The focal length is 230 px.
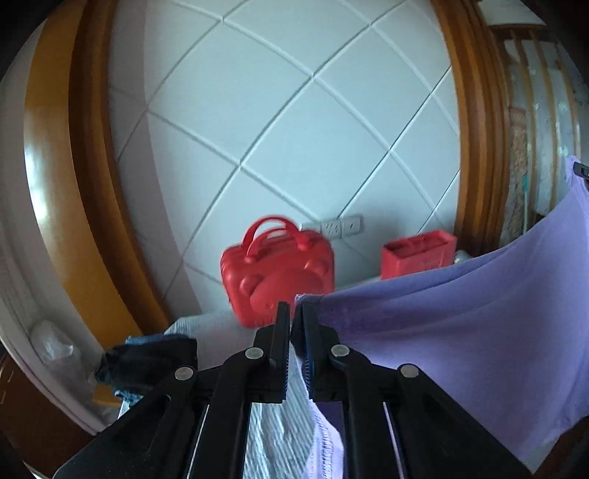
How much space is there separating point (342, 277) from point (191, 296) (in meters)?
0.673

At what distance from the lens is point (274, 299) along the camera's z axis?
558 millimetres

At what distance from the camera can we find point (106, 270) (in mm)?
592

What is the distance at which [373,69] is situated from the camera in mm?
633

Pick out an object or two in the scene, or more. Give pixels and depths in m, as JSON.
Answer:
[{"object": "quilted white wall", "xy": [286, 121], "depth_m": 0.683}]

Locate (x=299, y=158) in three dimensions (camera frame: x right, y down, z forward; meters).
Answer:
(0.025, -0.324, 0.749)

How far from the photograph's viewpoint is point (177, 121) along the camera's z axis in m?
0.594

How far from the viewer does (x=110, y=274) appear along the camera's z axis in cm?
63.1

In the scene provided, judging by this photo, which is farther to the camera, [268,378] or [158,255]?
[158,255]

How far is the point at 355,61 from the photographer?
609 millimetres

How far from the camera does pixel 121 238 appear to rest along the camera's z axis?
611mm

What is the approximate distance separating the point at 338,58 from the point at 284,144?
0.412 m

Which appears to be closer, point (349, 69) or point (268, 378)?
point (268, 378)

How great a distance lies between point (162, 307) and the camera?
781 millimetres

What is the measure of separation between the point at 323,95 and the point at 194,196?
57.8 cm

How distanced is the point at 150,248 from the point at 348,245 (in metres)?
0.803

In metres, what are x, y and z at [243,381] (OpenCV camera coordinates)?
(-0.015, 0.041, 0.061)
